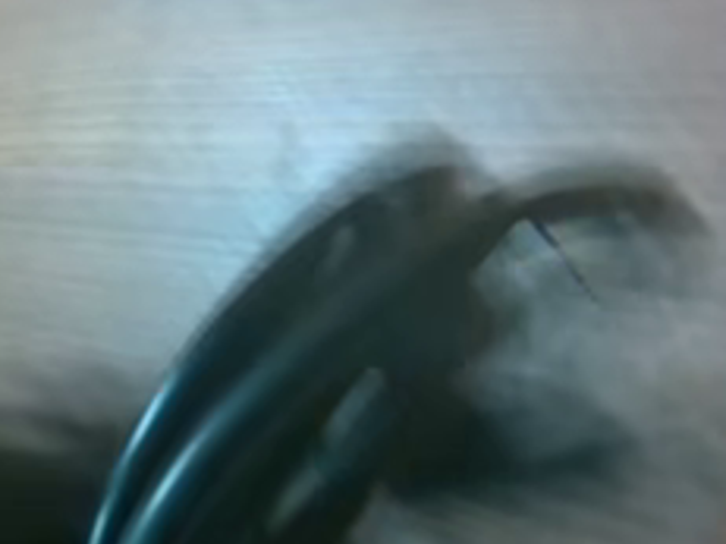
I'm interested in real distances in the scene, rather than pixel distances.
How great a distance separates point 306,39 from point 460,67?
4.5 cm

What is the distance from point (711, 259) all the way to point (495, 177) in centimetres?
4.5

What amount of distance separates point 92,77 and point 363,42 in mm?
94

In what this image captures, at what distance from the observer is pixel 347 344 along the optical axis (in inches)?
3.53

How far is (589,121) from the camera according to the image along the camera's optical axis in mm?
213

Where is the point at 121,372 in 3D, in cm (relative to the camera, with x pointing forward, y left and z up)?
(26.2, 6.3, -2.6)

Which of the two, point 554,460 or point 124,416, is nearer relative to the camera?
point 554,460

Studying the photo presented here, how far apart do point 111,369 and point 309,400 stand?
188 millimetres

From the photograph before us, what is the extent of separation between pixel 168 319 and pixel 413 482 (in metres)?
0.081

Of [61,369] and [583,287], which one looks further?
[61,369]

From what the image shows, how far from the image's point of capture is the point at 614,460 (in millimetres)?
194

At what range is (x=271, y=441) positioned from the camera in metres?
0.085

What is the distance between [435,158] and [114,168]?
0.327 ft

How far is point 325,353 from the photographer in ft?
0.289

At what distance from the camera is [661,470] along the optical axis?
18.9cm

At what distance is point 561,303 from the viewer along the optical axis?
0.677 feet

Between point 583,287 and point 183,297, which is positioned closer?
point 583,287

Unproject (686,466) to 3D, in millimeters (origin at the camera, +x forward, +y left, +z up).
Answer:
(187, -52, -33)

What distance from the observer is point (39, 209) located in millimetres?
297

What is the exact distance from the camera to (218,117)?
26.6 cm

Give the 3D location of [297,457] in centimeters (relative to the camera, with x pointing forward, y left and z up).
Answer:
(8.6, 0.6, -1.5)
